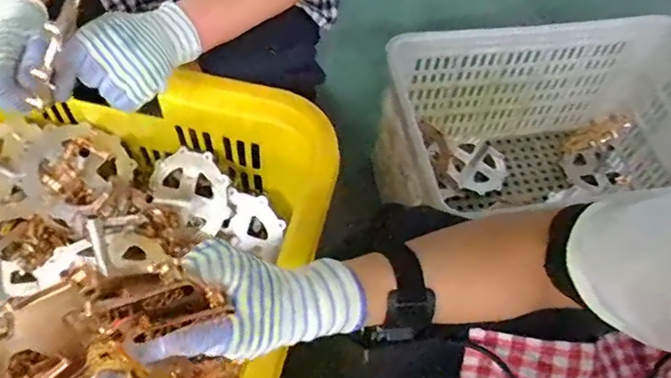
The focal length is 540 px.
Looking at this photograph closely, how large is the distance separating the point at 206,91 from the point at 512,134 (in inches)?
24.93

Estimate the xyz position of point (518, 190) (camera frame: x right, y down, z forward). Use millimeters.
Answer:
(337, 4, 996)

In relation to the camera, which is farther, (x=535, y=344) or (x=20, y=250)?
(x=20, y=250)

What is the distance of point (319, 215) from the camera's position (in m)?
0.567

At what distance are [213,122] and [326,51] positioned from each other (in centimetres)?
55.5

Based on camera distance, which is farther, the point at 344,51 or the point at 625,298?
the point at 344,51

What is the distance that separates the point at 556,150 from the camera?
101.2cm

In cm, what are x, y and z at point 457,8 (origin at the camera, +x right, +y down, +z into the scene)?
(32.2, -47.8, 143.2)

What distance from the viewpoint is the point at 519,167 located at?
101.4 cm

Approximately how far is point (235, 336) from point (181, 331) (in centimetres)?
3.3

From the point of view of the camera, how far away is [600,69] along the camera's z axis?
92.4 cm

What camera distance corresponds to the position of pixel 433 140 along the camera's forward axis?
37.34 inches

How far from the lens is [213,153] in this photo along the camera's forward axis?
0.703 m

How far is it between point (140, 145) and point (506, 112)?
635mm

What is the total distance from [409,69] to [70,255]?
0.565 metres

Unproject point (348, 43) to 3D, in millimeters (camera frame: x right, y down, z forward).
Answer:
(27, -298, 1106)

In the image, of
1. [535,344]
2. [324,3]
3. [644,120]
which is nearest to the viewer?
[535,344]

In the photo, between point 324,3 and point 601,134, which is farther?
point 601,134

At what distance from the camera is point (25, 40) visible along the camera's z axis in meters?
0.514

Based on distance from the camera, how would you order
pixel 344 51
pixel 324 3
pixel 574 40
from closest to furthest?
pixel 324 3 → pixel 574 40 → pixel 344 51

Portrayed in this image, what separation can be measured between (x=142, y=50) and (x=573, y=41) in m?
0.657

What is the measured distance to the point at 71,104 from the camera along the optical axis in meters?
0.688

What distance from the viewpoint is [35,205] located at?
65.8 centimetres
